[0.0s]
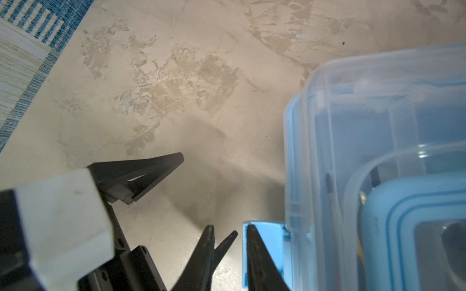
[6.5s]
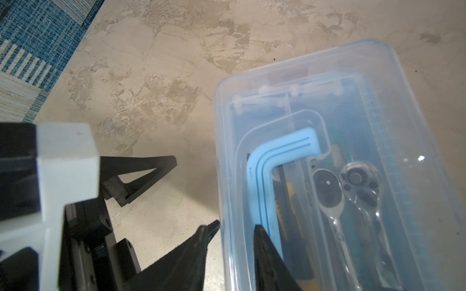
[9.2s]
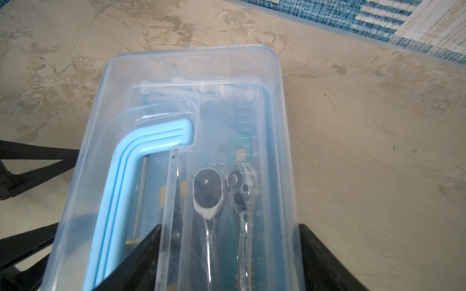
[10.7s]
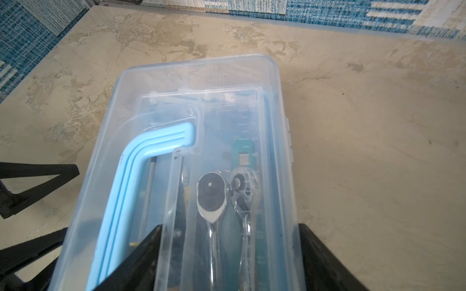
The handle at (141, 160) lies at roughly 125mm from the camera.
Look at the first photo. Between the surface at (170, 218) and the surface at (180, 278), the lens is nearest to the surface at (180, 278).
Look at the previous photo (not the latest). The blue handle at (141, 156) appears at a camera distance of 116mm.
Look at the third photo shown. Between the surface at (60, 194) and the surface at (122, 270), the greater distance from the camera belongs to the surface at (60, 194).
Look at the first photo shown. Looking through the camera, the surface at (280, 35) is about 245mm away.
